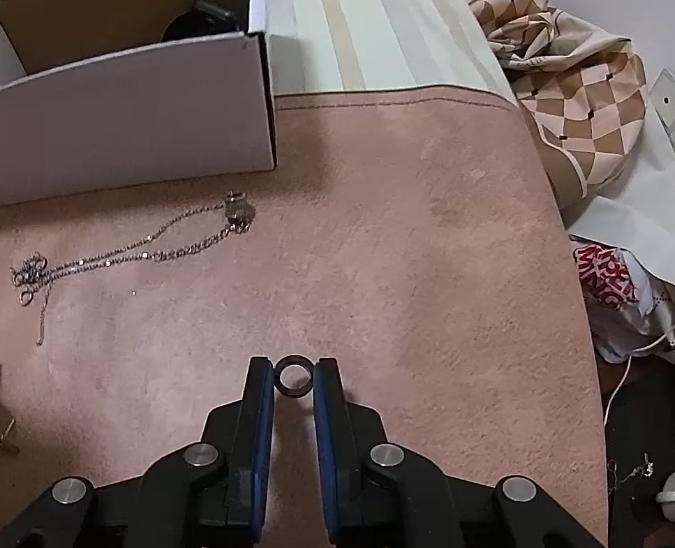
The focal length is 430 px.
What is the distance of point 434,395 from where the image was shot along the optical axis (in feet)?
0.467

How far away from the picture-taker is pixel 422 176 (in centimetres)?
18.5

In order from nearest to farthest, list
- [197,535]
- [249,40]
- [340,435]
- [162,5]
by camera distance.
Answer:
[197,535] < [340,435] < [249,40] < [162,5]

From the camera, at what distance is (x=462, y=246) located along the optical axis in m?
0.170

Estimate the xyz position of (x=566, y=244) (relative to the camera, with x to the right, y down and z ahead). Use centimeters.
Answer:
(10.7, -1.3, 17.9)

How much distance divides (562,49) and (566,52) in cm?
1.3

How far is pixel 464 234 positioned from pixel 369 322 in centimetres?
5.6

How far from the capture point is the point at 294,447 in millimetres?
132

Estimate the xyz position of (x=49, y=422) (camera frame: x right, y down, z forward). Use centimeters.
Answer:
(-10.6, 5.7, 12.8)

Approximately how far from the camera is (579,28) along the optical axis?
60.7 cm

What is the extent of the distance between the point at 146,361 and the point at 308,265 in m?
0.071

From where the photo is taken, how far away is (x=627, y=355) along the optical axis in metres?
0.551

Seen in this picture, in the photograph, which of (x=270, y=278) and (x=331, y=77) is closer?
(x=270, y=278)

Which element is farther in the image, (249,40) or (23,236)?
(23,236)

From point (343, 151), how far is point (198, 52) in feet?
0.278

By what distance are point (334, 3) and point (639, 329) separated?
556 millimetres

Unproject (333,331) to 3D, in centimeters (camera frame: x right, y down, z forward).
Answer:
(-0.1, 2.0, 15.2)

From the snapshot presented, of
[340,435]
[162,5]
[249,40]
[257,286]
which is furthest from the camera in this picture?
[162,5]

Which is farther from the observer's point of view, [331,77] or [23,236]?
[331,77]

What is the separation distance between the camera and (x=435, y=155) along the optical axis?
192 mm

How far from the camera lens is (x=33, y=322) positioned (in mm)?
145

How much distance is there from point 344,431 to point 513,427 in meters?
0.084

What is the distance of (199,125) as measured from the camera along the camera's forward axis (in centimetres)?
15.2
